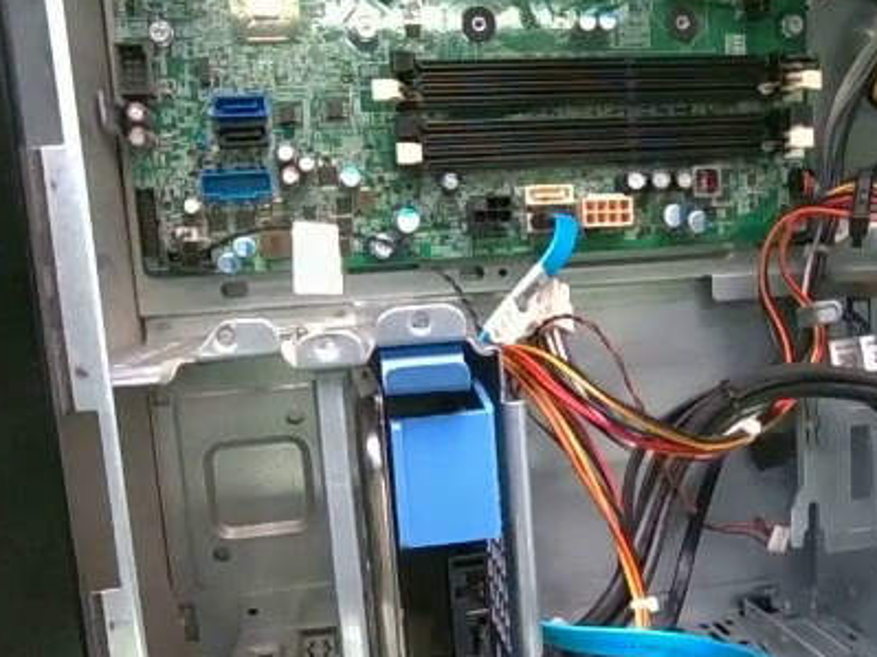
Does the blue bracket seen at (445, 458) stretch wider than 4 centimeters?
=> No.
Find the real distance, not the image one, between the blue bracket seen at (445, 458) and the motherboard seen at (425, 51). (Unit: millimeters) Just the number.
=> 183
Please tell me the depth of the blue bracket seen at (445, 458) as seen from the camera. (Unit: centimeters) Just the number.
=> 17.4
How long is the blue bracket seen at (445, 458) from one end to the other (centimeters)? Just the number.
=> 4.0
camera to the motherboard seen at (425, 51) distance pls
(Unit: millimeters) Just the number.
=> 301
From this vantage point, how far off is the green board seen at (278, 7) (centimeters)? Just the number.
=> 29.0
